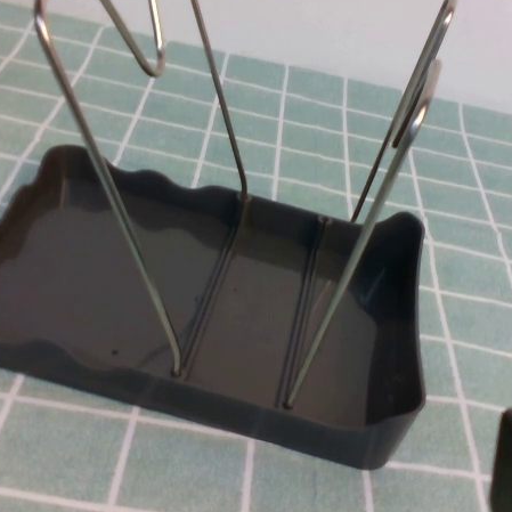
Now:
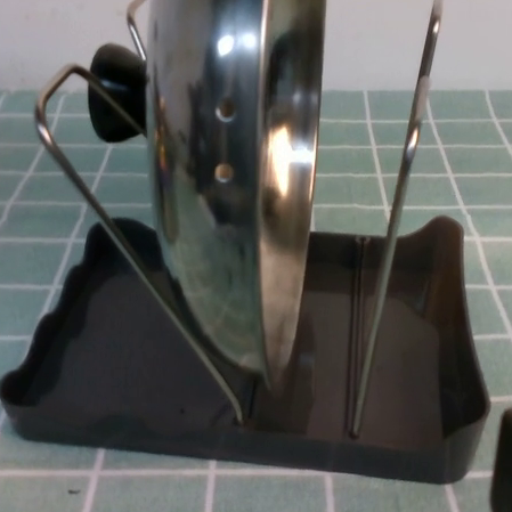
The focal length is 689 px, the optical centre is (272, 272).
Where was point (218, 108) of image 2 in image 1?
moved
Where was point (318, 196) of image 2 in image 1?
[285, 169]
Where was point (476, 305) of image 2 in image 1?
[419, 304]
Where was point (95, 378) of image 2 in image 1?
[26, 302]
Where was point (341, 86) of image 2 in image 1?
[323, 68]
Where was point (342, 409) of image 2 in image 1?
[275, 380]
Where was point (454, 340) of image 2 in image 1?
[395, 332]
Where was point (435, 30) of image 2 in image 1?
[446, 21]
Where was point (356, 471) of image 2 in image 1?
[279, 441]
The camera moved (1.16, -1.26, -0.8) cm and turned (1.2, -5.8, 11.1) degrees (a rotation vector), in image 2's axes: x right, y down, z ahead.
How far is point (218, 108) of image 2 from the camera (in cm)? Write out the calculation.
Match in image 1: it moved, so can't triangulate
Depth by eye ≈ 19.0 cm
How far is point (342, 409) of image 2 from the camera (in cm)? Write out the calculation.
Match in image 1: (275, 380)
Lens distortion: small
Corrected for the turn = (275, 380) rotated by (-1.2, 5.8, -11.1) degrees = (367, 386)
Parallax in x = 367 - 342 = 25 px
Pixels from centre = 367 - 272 = 95 px
Depth = (focal length · move right - pixels from centre · move ahead) / parallax = (689 · 1.16 - 95 · (-0.8)) / 25 = (799.24 - (-76)) / 25 = 875.24 / 25 = 35.0 cm
